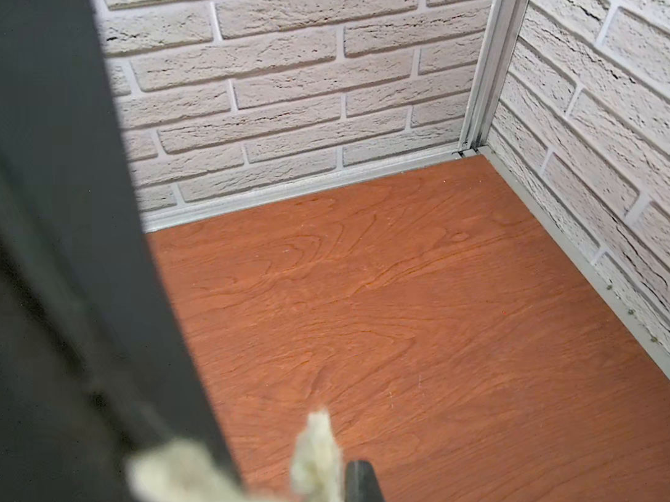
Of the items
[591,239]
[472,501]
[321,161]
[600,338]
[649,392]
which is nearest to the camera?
[472,501]

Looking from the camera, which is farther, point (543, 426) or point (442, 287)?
point (442, 287)

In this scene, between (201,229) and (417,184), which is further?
(417,184)

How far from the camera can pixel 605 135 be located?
1.640ft

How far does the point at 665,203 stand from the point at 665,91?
11.0cm

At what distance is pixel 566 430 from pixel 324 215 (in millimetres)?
383

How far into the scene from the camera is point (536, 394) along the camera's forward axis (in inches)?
17.19

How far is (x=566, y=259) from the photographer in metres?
0.549

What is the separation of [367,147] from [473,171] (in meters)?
0.177

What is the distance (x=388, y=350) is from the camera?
0.470 meters

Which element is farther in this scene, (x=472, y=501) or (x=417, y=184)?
(x=417, y=184)

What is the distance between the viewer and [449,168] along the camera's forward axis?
662mm

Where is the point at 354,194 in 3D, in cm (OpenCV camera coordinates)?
(3.0, -8.0, 63.0)

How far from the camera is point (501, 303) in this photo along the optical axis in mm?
507

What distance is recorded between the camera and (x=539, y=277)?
20.88 inches

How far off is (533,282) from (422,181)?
22.0 cm

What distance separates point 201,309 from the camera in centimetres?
50.9

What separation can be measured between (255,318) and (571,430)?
1.176 feet

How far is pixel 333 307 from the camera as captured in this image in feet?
1.664

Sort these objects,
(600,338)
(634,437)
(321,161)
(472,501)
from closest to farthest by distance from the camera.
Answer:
1. (472,501)
2. (634,437)
3. (600,338)
4. (321,161)

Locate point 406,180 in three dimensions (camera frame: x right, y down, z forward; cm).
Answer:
(11.2, -10.3, 64.7)

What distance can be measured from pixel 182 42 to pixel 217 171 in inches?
7.09

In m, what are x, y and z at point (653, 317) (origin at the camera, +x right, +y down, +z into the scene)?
(0.383, 0.074, 0.486)
